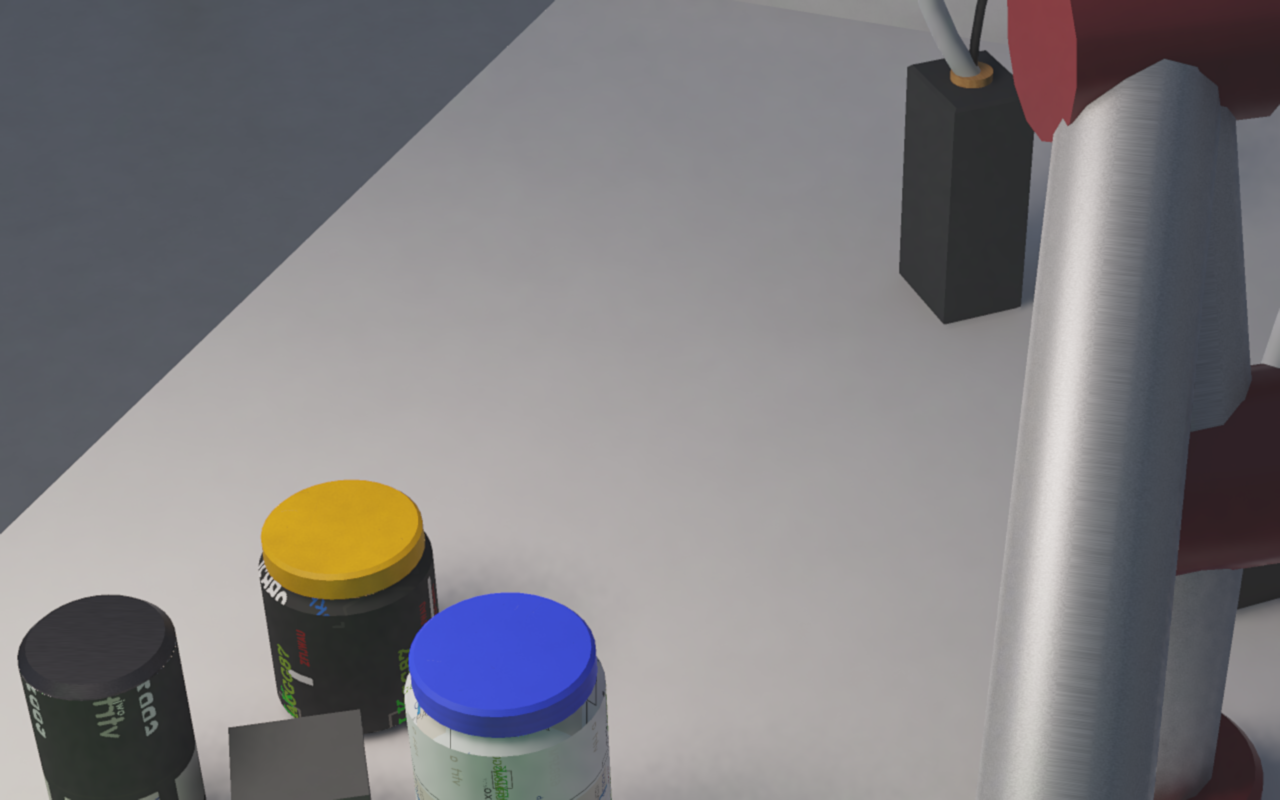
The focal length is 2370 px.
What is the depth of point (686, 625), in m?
1.177
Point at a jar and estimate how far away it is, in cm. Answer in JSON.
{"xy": [507, 703], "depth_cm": 92.6}
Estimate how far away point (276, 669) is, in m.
1.116
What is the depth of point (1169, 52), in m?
0.884
